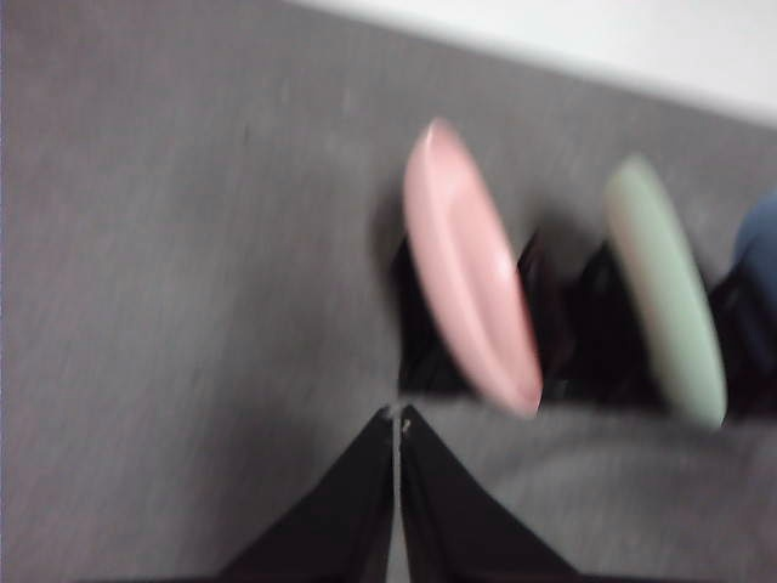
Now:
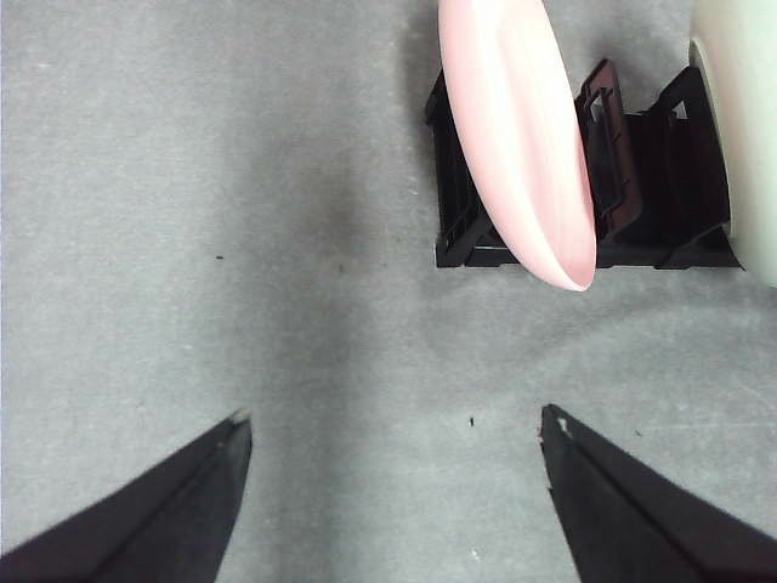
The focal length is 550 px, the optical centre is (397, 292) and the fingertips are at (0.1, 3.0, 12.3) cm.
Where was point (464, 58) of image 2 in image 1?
[425, 230]
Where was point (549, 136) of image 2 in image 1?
[496, 291]
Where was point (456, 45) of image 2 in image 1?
[418, 220]
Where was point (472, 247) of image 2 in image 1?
[431, 375]
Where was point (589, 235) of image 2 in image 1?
[534, 367]
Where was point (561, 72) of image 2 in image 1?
[504, 243]
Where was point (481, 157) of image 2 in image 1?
[439, 303]
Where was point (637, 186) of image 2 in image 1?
[570, 329]
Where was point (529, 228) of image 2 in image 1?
[484, 357]
